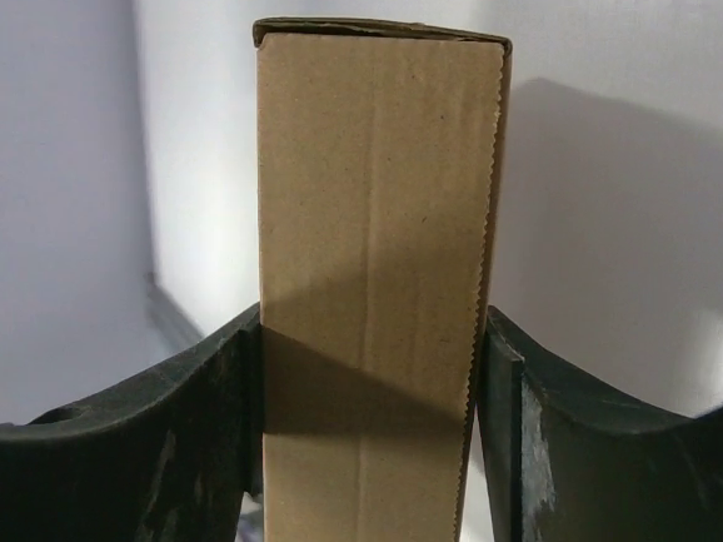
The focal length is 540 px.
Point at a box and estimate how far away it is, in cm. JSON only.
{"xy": [382, 92], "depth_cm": 10.7}
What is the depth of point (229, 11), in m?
0.38
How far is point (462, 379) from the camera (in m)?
0.12
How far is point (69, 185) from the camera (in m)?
0.61
